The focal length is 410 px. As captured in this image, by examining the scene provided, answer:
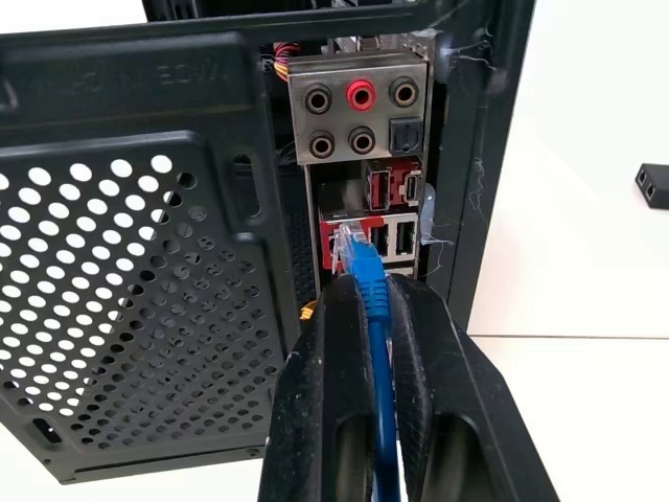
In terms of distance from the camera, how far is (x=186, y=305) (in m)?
0.142

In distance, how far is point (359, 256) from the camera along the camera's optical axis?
0.357ft

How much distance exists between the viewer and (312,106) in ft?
0.366

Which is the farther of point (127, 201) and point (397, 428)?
point (127, 201)

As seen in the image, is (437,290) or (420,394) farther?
(437,290)

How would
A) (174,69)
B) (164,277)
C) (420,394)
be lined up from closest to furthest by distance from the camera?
(420,394) → (174,69) → (164,277)

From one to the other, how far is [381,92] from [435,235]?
0.054 meters

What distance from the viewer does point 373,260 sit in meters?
0.107

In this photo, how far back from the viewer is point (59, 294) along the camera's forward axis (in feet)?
0.426

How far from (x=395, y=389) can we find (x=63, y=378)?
0.452ft

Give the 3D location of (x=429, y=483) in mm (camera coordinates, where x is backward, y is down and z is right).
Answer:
(-62, 35, 15)

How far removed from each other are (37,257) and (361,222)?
99mm

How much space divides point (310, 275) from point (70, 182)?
0.077 m

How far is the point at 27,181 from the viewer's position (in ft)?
0.352

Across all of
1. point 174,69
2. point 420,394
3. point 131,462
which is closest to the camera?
point 420,394

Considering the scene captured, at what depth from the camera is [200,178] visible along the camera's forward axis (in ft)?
0.382

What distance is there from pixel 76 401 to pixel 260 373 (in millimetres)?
72

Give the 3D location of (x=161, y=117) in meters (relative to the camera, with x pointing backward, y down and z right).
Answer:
(-0.106, -0.035, -0.043)

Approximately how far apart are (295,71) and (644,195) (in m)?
0.329

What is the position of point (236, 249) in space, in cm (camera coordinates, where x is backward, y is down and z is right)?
(-13.3, -0.1, -3.0)

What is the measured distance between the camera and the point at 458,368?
0.064 meters

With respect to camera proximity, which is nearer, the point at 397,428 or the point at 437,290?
the point at 397,428

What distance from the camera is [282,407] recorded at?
61 millimetres
